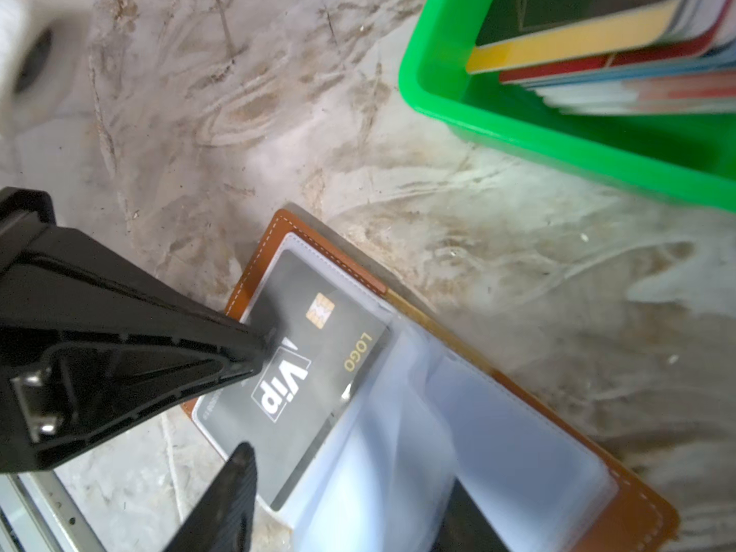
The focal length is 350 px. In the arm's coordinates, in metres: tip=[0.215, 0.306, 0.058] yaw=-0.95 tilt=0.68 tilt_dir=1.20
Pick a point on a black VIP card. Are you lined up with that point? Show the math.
Black VIP card: at (279, 411)
Going straight down, the gripper lands at: (370, 427)
Offset right in the picture ≈ -0.039 m
Offset up in the picture ≈ -0.001 m
Picture right, in the arm's axes = (cos(yaw), sin(yaw)) = (cos(-0.95), sin(-0.95)) = (0.582, -0.813)
Picture up, in the arm's axes = (-sin(yaw), cos(yaw)) = (0.813, 0.582)
Move = offset right × picture right + offset up × picture up = -0.039 × (0.582, -0.813) + (-0.001) × (0.813, 0.582) = (-0.024, 0.031) m
Goal = tip + move = (0.215, 0.306) + (-0.024, 0.031) = (0.191, 0.337) m
Length of the move = √((-0.024)² + 0.031²) = 0.039 m
Lined up (within 0.02 m)? 0.039 ≥ 0.02, so no
